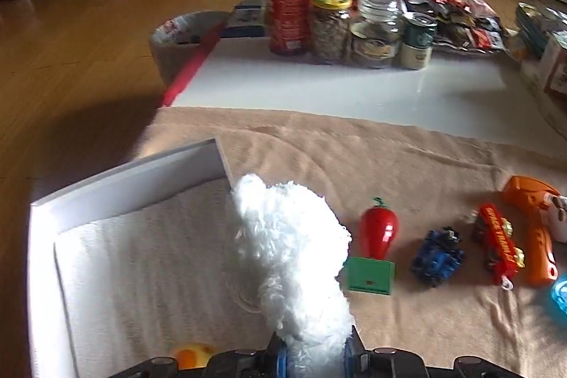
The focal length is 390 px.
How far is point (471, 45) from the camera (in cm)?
62.1
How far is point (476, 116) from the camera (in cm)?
56.3
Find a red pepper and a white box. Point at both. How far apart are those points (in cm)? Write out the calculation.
Red pepper: pixel (378, 224), depth ≈ 39.6 cm
White box: pixel (130, 187), depth ≈ 34.6 cm
Gap in the image plane ≈ 24.8 cm
Depth gap = 39.6 − 34.6 = 5.0 cm
Total distance = √(gap in the image plane² + depth gap²) = √(24.8² + 5.0²) = 25.3 cm
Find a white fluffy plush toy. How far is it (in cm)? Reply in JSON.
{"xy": [292, 243], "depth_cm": 13.6}
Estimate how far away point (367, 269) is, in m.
0.37
